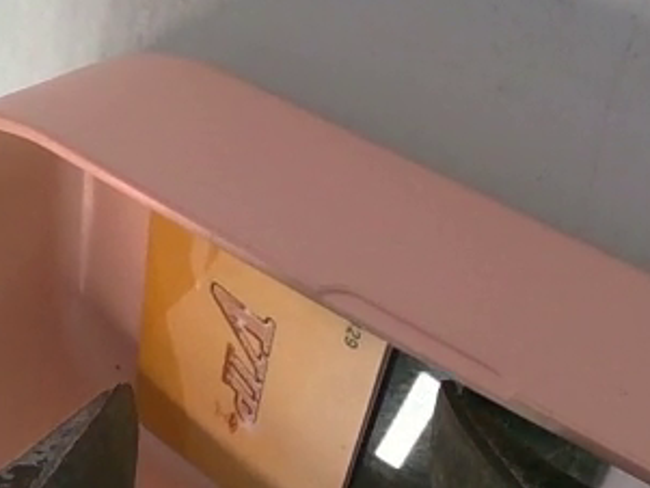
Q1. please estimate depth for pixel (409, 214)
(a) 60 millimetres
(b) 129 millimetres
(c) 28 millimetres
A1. b

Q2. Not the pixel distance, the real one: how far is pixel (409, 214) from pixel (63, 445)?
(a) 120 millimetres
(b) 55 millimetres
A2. b

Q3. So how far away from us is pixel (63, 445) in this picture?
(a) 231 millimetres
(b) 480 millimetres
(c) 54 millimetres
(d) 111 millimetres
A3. d

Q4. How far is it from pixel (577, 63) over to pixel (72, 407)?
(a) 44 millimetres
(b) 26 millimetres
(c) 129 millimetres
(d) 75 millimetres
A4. c

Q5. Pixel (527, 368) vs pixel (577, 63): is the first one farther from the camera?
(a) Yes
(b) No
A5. b

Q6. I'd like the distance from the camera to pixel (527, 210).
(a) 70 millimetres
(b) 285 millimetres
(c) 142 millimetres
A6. c

